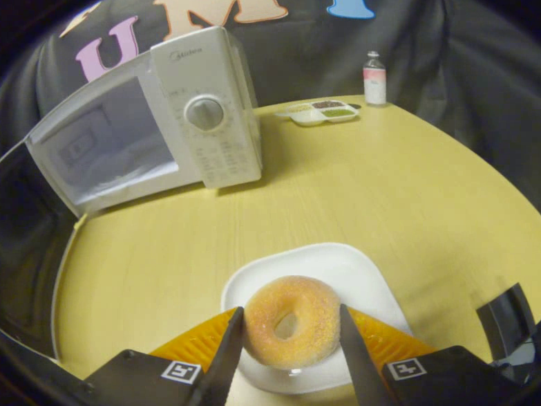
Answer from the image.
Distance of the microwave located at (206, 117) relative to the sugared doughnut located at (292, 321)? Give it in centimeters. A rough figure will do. Around 24 cm
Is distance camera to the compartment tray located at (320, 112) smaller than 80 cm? Yes
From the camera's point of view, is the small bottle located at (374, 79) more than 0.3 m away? Yes
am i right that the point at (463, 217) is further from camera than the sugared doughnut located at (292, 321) Yes
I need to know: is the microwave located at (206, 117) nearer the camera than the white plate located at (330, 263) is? No
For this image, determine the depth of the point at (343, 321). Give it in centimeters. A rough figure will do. Around 12 cm
